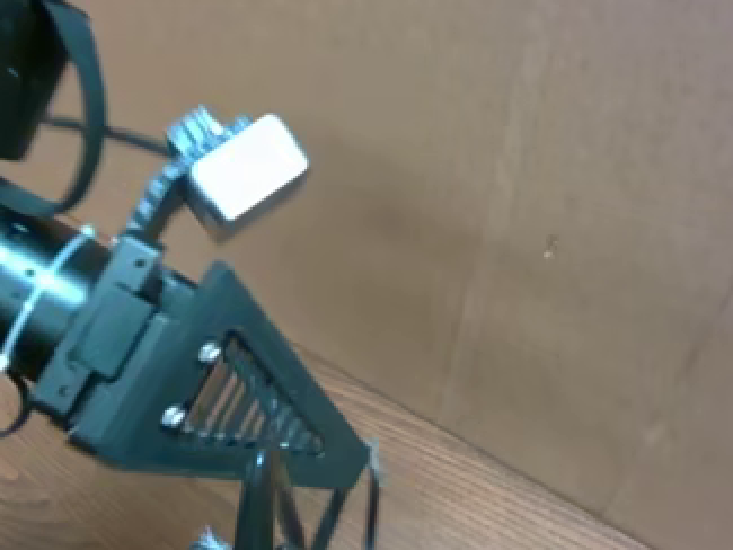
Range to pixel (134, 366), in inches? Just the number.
8.1
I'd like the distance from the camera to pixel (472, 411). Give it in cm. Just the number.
60.8
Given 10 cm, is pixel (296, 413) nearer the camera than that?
no
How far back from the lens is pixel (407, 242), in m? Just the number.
0.538
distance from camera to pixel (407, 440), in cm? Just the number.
63.2
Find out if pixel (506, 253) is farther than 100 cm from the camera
no
